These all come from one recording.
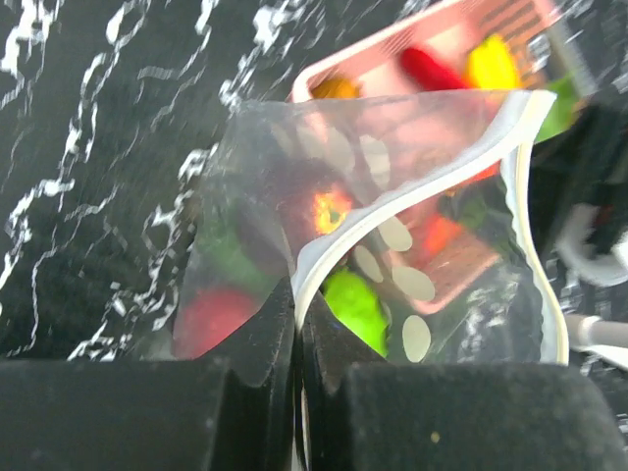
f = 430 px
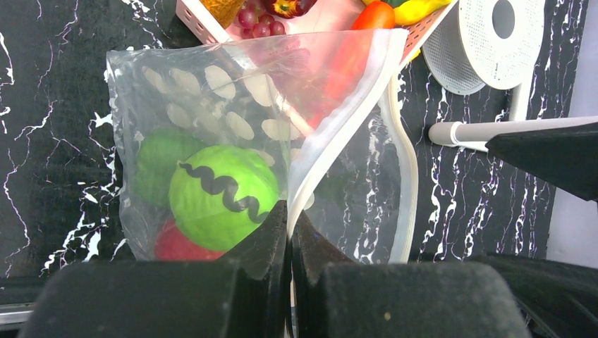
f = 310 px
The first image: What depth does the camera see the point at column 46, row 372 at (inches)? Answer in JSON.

{"result_in": 1.3}

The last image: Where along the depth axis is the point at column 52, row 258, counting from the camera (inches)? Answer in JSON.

{"result_in": 11.2}

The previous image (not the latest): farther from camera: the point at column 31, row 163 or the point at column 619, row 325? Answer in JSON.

{"result": "point at column 619, row 325"}

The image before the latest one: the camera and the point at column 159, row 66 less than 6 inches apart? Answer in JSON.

{"result": false}

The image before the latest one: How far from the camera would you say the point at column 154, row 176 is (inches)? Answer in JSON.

{"result_in": 13.3}

